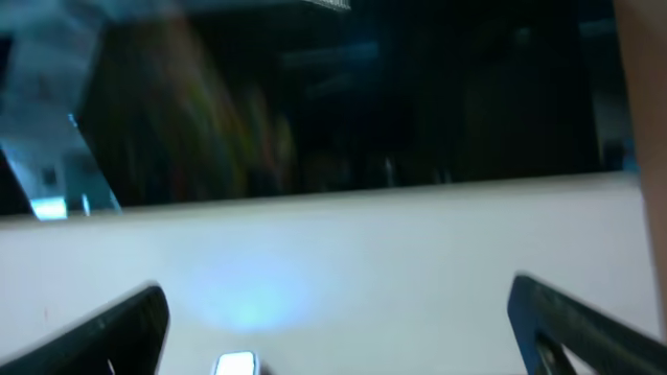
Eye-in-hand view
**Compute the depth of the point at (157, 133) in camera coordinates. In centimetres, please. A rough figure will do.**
Depth: 72 centimetres.

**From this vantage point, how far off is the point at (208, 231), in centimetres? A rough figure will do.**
It's about 69 centimetres away.

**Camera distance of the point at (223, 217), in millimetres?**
Maybe 690 millimetres.

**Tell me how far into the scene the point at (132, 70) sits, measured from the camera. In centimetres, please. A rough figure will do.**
About 71 centimetres.

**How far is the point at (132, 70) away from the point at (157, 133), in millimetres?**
My estimate is 144 millimetres.

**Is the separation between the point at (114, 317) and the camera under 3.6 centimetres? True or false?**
false

